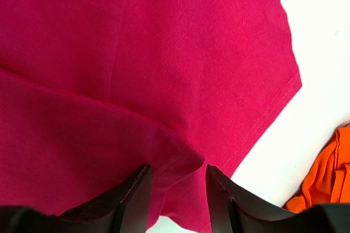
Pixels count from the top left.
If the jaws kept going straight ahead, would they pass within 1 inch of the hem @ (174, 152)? Yes.
